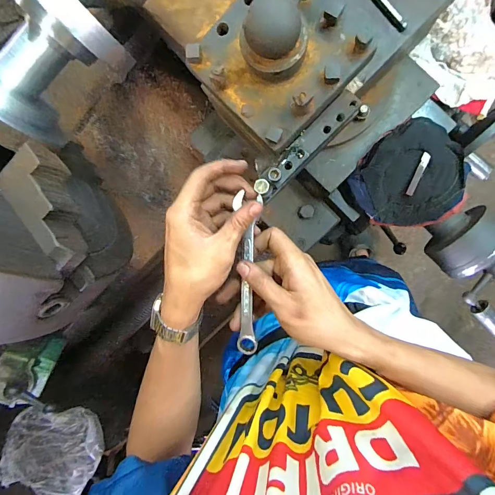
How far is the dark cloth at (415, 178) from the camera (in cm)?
51.0
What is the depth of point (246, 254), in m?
0.332
